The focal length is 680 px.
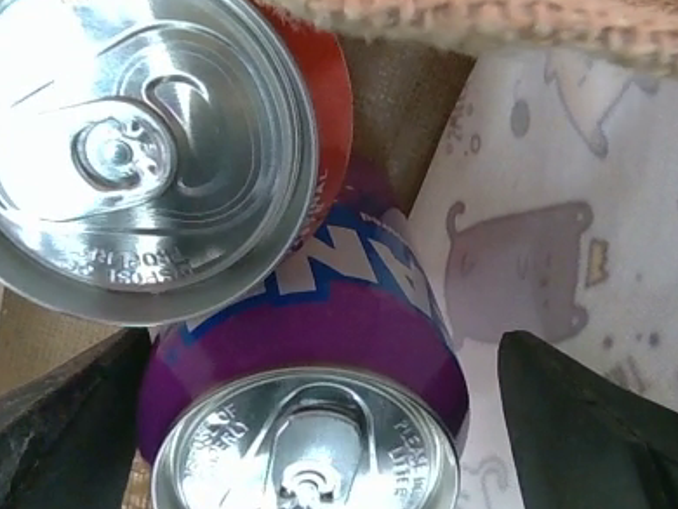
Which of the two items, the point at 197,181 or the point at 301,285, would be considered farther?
the point at 301,285

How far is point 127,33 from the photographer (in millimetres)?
84

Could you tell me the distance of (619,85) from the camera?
11.7 centimetres

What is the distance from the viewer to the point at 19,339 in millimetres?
234

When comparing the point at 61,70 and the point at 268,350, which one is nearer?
the point at 61,70

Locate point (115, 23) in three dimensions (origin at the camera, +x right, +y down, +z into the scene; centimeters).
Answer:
(-2.7, -2.8, 8.3)

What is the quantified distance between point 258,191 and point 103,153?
0.83 inches

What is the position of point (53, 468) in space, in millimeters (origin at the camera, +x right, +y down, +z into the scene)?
(-41, 31, 97)

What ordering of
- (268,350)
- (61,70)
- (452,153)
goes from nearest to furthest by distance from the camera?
(61,70) < (268,350) < (452,153)

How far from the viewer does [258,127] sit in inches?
3.54

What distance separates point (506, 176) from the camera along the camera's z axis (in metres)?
0.17

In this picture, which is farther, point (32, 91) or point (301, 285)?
point (301, 285)

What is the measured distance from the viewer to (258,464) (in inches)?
4.53

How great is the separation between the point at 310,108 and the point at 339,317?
0.04 m

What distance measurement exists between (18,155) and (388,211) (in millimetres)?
106

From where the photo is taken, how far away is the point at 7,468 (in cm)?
8.4

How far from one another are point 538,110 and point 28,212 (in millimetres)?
109

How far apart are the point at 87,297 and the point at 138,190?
0.02 metres

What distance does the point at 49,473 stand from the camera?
3.79 inches

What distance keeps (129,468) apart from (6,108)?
0.246 feet

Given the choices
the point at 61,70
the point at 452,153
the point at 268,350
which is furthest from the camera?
the point at 452,153

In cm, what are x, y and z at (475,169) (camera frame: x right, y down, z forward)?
(3.7, -2.3, 18.4)

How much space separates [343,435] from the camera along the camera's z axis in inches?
4.46
